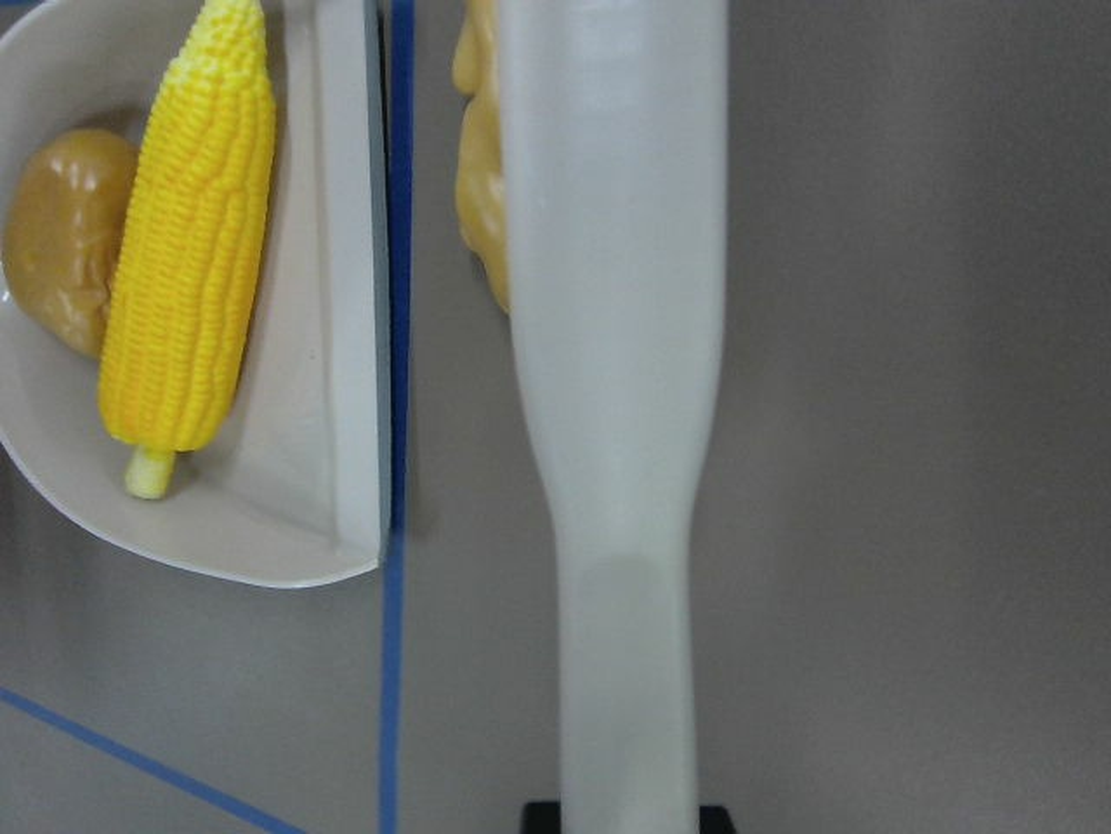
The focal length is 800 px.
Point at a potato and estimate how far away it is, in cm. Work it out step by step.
Pixel: (63, 233)
Edges: (45, 328), (84, 128)
Size in the image = √((84 - 45)² + (328 - 128)²) = 204 px
Real size ≈ 8.3 cm
Distance = focal length · real size / size in the image = 800 · 8.3 / 204 = 32.5 cm
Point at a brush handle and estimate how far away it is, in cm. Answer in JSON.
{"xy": [611, 82], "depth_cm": 10.9}
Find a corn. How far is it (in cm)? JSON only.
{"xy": [195, 230], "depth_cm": 29.7}
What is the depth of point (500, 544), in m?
0.319
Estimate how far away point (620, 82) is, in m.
0.108
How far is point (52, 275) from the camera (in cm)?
32.1
